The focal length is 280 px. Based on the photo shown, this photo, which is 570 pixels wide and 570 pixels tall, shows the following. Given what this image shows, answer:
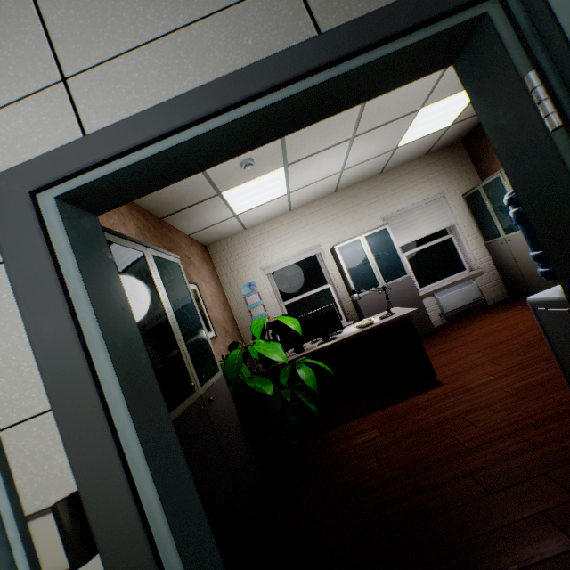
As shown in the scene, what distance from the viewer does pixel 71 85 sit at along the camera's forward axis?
93 cm

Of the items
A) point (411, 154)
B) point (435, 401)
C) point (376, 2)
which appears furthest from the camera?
point (411, 154)

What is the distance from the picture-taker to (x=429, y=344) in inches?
188

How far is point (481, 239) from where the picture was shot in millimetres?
5727

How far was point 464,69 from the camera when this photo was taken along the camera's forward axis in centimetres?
103

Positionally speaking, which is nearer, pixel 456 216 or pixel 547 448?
pixel 547 448

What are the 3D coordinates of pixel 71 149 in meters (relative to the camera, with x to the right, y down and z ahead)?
(-0.67, -0.42, 0.89)

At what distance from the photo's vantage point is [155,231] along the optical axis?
12.0ft

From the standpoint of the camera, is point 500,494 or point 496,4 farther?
point 500,494

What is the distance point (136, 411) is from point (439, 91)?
470 centimetres

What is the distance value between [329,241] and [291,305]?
1531 millimetres

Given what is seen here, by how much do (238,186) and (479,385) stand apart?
12.3 ft

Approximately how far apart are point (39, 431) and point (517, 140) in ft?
5.81

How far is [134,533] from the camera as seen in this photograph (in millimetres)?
808

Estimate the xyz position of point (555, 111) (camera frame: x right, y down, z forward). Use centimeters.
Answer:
(77, -49, 81)

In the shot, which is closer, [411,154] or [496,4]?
[496,4]

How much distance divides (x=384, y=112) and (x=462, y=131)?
2826 mm

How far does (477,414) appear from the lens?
2.44 m

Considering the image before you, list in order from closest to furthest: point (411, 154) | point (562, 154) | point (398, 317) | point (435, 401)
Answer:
point (562, 154), point (435, 401), point (398, 317), point (411, 154)

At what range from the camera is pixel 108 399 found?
2.82 ft

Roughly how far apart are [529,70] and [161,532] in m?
1.74

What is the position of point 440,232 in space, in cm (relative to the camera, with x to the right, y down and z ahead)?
(324, -109, 595)

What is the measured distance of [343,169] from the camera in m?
4.94
